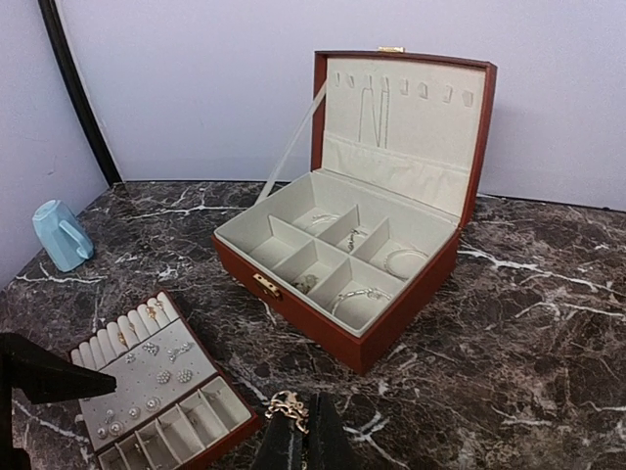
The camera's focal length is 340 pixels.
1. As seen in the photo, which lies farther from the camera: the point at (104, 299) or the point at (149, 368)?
The point at (104, 299)
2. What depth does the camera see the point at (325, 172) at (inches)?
~18 in
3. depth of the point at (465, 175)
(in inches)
~13 in
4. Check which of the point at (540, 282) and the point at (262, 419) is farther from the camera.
The point at (540, 282)
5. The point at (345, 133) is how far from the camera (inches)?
~17 in
